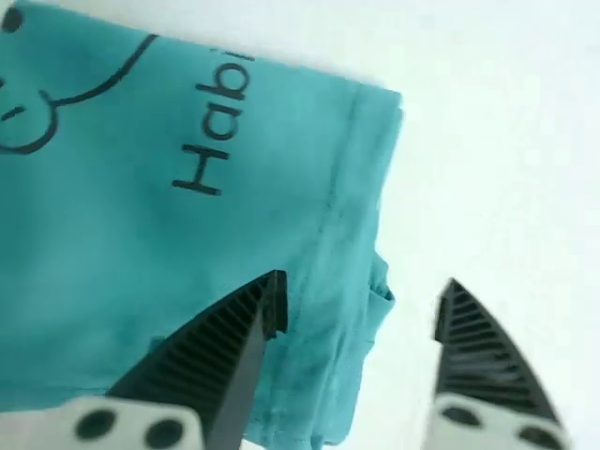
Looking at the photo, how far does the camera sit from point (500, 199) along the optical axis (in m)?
0.190

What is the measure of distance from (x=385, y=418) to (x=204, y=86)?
0.161 metres

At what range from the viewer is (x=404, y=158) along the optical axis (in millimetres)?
184

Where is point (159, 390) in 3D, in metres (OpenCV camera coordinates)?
(-0.029, 0.032, 0.083)

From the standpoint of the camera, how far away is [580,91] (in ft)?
0.621

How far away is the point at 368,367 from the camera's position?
18.9 centimetres

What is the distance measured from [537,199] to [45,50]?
20.7 cm

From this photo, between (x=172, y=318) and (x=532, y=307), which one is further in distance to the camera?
(x=532, y=307)

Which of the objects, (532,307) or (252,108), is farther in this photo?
(532,307)

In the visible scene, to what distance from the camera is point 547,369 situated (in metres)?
0.198

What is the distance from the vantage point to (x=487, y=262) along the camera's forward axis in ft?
0.627

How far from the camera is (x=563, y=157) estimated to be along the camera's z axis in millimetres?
191

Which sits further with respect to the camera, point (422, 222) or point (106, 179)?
point (422, 222)

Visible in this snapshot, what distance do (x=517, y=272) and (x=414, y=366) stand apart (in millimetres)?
63

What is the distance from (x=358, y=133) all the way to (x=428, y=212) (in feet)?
0.160

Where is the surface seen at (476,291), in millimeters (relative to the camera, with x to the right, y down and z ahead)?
(76, 30, 192)

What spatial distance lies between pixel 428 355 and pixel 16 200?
17.6cm

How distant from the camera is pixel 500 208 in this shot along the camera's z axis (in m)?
0.190

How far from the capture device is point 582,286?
19.7 cm

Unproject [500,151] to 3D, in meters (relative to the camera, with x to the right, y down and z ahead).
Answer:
(0.085, -0.033, 0.188)

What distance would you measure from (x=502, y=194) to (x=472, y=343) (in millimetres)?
112
